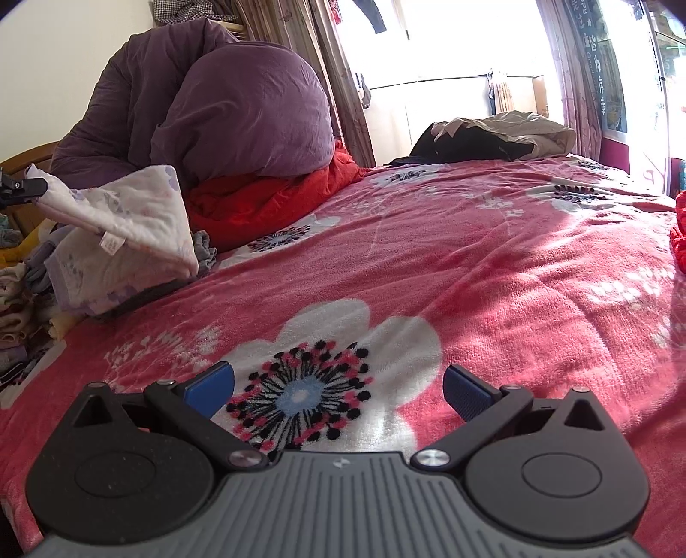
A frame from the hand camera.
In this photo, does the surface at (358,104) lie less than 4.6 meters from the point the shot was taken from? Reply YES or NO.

YES

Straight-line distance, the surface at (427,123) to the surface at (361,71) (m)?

0.89 meters

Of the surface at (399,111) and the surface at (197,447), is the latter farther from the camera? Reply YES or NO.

NO

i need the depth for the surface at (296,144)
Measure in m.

0.65 meters

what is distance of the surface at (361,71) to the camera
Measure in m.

2.72 meters

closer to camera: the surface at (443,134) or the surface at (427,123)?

the surface at (443,134)

